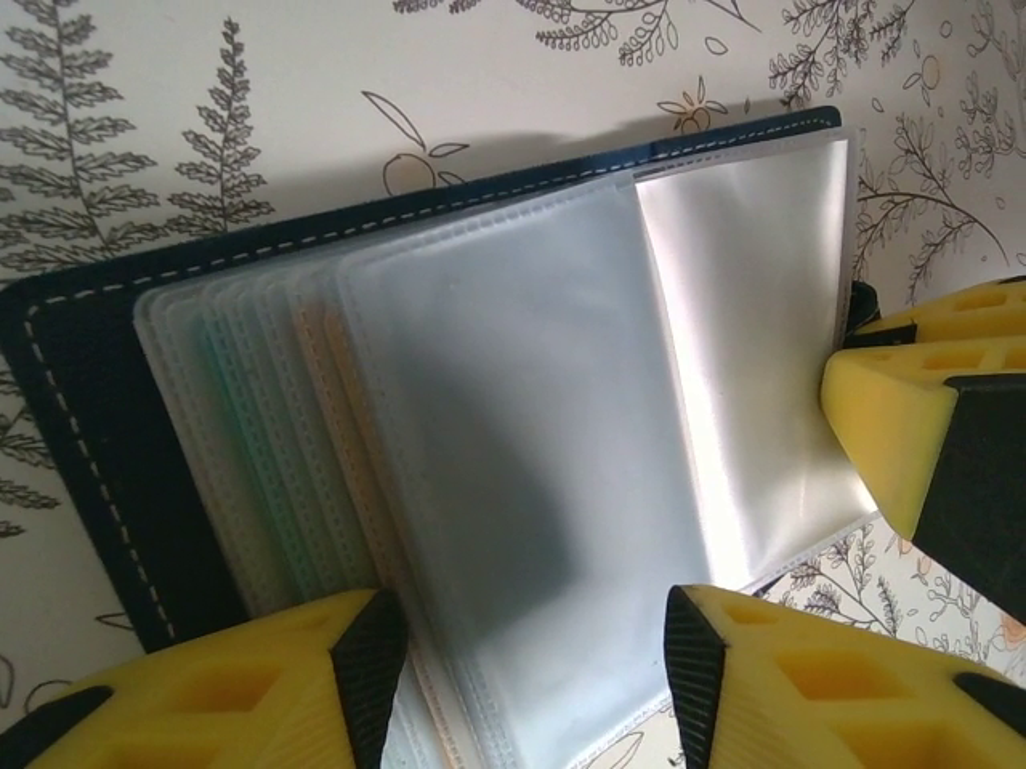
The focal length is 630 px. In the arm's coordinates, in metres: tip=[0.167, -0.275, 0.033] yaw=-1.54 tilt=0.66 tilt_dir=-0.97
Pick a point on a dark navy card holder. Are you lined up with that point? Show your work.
Dark navy card holder: pixel (96, 433)
Spot straight below the gripper: (505, 596)
Gap right in the picture ≈ -0.052 m
Gap up in the picture ≈ 0.032 m
Picture right, in the arm's axes = (cos(yaw), sin(yaw)) = (cos(-1.54), sin(-1.54)) = (0.031, -1.000)
Picture up, in the arm's axes = (-sin(yaw), cos(yaw)) = (1.000, 0.031)
Move = gap right × picture right + gap up × picture up = -0.052 × (0.031, -1.000) + 0.032 × (1.000, 0.031) = (0.030, 0.053) m
Goal = tip + move = (0.167, -0.275) + (0.030, 0.053) = (0.197, -0.222) m
Distance to move = √(0.030² + 0.053²) = 0.061 m
Lined up (within 0.02 m)? 0.061 ≥ 0.02, so no
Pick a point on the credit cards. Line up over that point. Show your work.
Credit cards: pixel (315, 385)
Spot straight below the gripper: (505, 596)
Gap right in the picture ≈ -0.027 m
Gap up in the picture ≈ 0.036 m
Picture right, in the arm's axes = (cos(yaw), sin(yaw)) = (cos(-1.54), sin(-1.54)) = (0.031, -1.000)
Picture up, in the arm's axes = (-sin(yaw), cos(yaw)) = (1.000, 0.031)
Move = gap right × picture right + gap up × picture up = -0.027 × (0.031, -1.000) + 0.036 × (1.000, 0.031) = (0.035, 0.028) m
Goal = tip + move = (0.167, -0.275) + (0.035, 0.028) = (0.202, -0.247) m
Distance to move = √(0.035² + 0.028²) = 0.045 m
Lined up before the move (within 0.02 m)? 0.045 ≥ 0.02, so no
